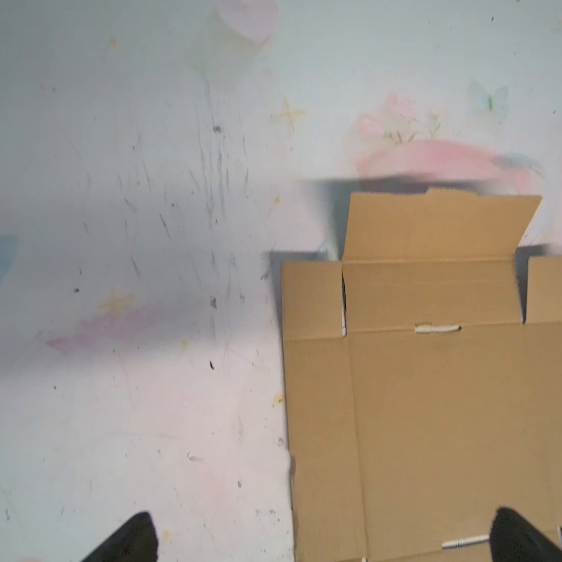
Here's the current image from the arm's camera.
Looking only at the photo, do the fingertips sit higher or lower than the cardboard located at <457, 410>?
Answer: lower
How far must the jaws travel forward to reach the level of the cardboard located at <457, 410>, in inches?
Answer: 5.8
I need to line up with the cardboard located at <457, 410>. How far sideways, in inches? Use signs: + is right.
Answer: 4.3
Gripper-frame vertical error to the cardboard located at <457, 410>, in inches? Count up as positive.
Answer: -3.4
